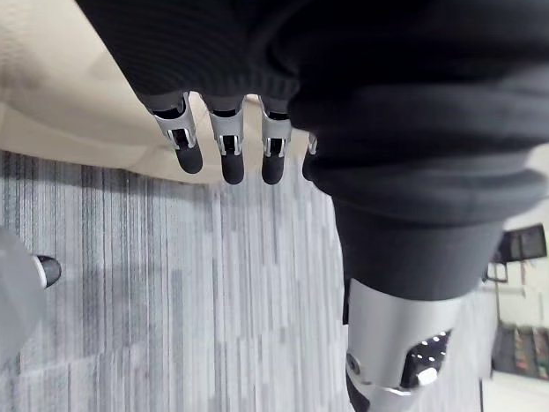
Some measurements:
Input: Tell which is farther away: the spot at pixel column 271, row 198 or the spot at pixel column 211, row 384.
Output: The spot at pixel column 271, row 198.
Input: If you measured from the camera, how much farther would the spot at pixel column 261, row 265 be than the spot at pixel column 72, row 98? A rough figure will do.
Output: 587 mm.
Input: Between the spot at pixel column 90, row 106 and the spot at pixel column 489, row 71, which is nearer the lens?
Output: The spot at pixel column 489, row 71.
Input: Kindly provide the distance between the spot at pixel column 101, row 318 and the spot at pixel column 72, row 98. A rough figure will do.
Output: 499 mm.
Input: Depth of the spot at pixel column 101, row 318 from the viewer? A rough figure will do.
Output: 617 mm.
